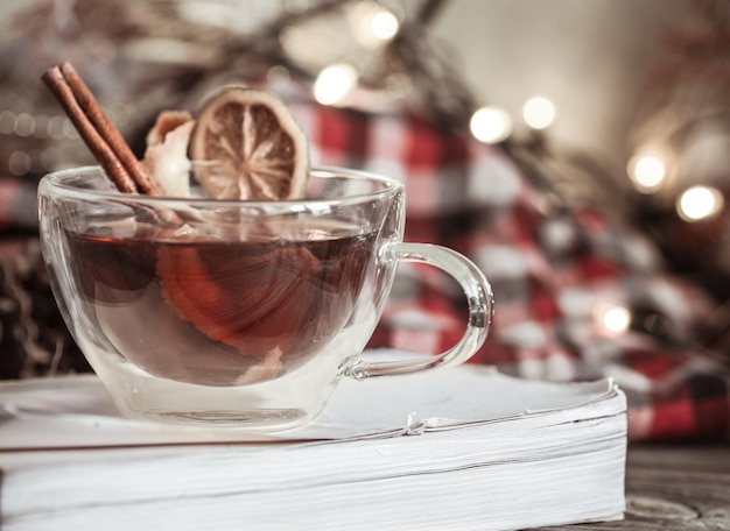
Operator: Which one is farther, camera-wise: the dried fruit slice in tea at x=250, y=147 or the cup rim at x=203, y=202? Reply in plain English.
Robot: Of the dried fruit slice in tea at x=250, y=147 and the cup rim at x=203, y=202, the more distant from the viewpoint is the dried fruit slice in tea.
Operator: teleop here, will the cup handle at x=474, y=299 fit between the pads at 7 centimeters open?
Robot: Yes
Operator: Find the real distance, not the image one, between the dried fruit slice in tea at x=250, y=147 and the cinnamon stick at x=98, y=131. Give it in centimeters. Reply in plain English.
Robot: The cinnamon stick at x=98, y=131 lies at a distance from the dried fruit slice in tea at x=250, y=147 of about 4.5 centimeters.
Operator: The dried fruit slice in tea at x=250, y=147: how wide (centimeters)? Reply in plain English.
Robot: The width across the dried fruit slice in tea at x=250, y=147 works out to 3.5 centimeters.
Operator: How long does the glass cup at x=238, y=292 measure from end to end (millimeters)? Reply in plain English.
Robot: The estimate for the length of the glass cup at x=238, y=292 is 115 millimeters.
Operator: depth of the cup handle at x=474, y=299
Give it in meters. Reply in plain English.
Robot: The cup handle at x=474, y=299 lies at roughly 0.401 meters from the camera.
